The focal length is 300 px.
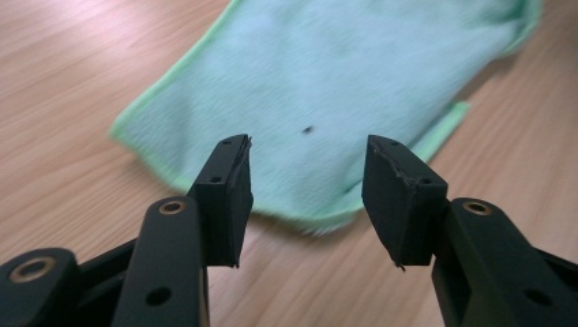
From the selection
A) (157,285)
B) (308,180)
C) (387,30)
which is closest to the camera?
(157,285)

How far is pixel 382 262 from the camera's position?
0.472 feet

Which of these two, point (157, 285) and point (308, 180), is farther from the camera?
point (308, 180)

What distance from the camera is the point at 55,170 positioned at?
0.158 m

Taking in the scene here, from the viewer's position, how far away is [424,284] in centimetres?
14.0

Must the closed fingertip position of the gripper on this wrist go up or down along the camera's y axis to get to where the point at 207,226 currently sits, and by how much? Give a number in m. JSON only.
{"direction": "down", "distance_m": 0.022}

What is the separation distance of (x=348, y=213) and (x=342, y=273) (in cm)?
2.9

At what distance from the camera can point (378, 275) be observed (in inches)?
5.55

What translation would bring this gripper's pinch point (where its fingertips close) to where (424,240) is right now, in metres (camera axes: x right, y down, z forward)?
(0.030, 0.024, -0.033)

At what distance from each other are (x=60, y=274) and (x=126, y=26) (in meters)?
0.214

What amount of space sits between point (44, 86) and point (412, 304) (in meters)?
0.245

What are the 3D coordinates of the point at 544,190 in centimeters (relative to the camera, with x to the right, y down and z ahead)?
(14.6, 1.5, 16.8)

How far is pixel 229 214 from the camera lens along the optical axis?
0.080m

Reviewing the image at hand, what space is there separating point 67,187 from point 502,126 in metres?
0.258

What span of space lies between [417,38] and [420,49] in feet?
0.046

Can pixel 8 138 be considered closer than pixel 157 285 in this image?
No

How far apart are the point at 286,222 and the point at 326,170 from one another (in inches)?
1.40

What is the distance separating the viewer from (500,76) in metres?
0.210

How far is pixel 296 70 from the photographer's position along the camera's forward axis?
0.199m

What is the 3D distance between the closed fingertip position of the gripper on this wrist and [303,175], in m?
0.054

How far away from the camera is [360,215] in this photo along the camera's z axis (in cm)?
15.4

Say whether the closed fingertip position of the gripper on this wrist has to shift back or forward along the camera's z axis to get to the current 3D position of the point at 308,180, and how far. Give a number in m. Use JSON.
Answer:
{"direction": "forward", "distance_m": 0.051}

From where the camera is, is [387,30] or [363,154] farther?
[387,30]

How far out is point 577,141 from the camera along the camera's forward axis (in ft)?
0.613

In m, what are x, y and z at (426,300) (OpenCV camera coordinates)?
(0.064, 0.064, 0.137)

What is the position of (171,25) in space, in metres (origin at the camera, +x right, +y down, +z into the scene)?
(-0.087, -0.103, 0.218)

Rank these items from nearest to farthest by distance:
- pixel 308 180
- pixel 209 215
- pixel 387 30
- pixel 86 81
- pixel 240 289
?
1. pixel 209 215
2. pixel 240 289
3. pixel 308 180
4. pixel 86 81
5. pixel 387 30
